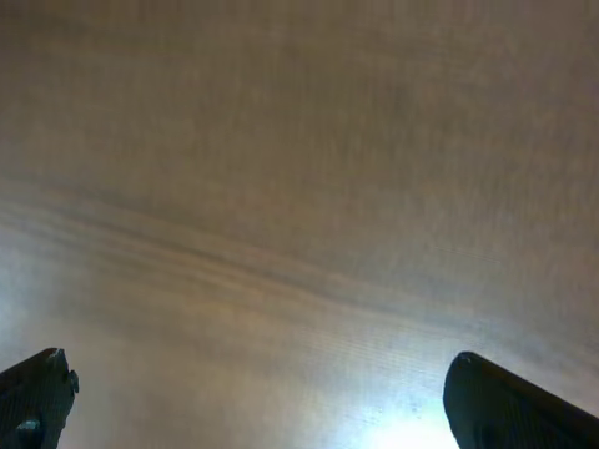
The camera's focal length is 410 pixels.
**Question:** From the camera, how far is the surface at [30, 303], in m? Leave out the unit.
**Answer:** 0.30

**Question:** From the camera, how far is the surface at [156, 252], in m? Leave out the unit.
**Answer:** 0.30

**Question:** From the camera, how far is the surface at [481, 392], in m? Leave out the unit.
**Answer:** 0.09

